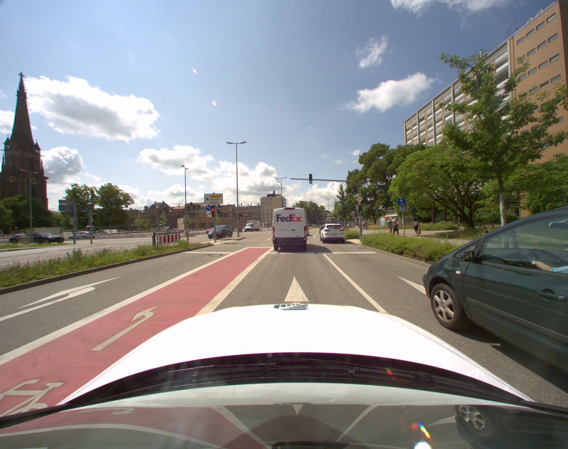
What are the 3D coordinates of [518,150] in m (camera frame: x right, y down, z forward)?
(5.85, -1.84, 5.40)

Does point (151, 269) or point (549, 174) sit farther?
point (549, 174)

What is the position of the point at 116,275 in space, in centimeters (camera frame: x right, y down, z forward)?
(-522, 158, 648)

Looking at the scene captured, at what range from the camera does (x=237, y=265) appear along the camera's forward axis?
8.23 m

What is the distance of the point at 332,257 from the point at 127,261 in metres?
8.59

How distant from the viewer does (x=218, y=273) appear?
266 inches

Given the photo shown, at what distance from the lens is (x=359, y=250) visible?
12.1m

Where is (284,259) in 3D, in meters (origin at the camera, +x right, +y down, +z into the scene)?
(-0.16, 1.58, 9.30)

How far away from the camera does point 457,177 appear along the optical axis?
6224mm

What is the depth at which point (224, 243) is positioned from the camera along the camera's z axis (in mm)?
18747

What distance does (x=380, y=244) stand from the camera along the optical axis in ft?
39.1

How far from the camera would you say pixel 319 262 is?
341 inches

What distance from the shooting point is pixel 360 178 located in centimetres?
5097

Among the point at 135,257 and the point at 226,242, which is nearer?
the point at 135,257

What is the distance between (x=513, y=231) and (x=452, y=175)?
4.95m

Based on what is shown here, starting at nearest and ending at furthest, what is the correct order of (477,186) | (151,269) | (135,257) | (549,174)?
(151,269) < (135,257) < (549,174) < (477,186)

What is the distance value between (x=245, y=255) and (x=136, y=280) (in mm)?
5350

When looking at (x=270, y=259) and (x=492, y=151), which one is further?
(x=270, y=259)

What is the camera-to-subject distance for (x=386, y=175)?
50397mm

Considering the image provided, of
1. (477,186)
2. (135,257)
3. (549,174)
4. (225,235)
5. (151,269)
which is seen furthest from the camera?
(225,235)

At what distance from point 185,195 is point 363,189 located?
124 ft

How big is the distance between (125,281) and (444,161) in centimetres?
1004

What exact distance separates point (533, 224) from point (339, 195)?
2550 centimetres
